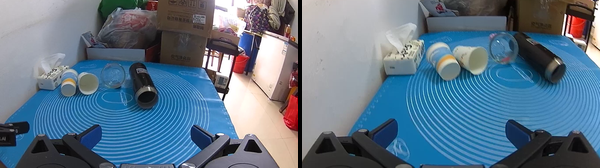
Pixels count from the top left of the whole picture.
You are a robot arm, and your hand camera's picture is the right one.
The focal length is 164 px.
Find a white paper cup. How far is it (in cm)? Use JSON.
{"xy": [471, 58], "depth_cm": 39.4}
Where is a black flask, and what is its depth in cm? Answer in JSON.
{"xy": [539, 55], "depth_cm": 36.9}
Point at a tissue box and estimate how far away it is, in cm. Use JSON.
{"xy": [404, 57], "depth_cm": 41.5}
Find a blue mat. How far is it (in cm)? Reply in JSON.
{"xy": [473, 109], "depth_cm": 31.8}
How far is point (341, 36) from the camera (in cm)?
27.7
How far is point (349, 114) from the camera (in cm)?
31.3
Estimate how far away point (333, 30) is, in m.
0.253
